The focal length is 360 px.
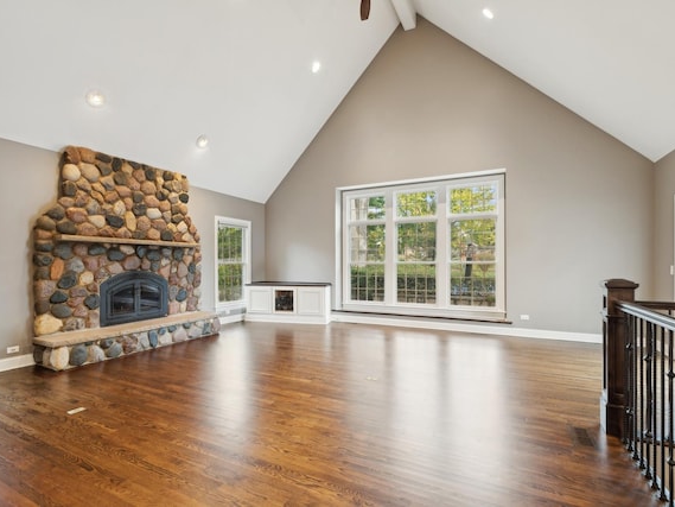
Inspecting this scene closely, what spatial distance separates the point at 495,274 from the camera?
6155mm

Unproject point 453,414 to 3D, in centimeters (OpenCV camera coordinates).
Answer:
(91, 126, 287)

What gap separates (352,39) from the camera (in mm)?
6024

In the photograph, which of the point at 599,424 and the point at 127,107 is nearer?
the point at 599,424

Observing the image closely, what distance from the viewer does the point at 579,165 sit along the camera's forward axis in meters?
5.42

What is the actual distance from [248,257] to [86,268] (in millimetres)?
3264

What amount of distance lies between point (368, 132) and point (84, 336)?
5.53m

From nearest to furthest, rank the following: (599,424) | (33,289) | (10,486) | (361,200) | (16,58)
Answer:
(10,486), (599,424), (16,58), (33,289), (361,200)

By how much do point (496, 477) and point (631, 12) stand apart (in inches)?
146

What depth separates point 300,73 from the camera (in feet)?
19.1

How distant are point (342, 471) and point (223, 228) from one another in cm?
571

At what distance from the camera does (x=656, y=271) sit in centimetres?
499

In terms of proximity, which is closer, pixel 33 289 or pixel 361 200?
pixel 33 289

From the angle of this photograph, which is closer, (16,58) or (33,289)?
(16,58)

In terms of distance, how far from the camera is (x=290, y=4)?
478 cm

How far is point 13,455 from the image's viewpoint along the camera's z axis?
2230 millimetres

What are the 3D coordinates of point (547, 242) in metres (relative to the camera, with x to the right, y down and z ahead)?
(3.20, -0.16, 5.65)

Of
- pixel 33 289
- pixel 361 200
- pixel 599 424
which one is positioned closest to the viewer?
pixel 599 424

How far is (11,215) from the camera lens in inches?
158

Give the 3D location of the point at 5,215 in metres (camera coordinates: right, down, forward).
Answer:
(-3.71, -0.42, 3.97)

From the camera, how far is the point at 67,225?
4.32 meters

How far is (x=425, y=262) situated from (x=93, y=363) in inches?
207

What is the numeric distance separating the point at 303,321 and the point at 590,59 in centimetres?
564
